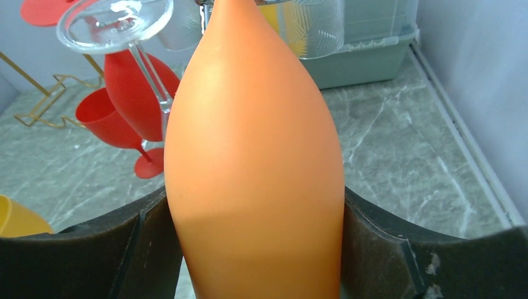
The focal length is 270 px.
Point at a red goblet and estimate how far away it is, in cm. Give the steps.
Position in the image: (117, 131)
Opposite edges: (85, 98), (157, 174)
Size in pixels = √((157 - 85)² + (174 - 98)²) = 105 px
Real size ≈ 18.1 cm
Distance from the camera = focal length × real size / size in pixels = 270 × 18.1 / 105 = 46.5 cm
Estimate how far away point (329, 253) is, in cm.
9.7
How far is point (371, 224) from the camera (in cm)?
8.3
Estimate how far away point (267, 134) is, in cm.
8.1
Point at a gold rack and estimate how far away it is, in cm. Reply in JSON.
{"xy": [53, 96], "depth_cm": 77.8}
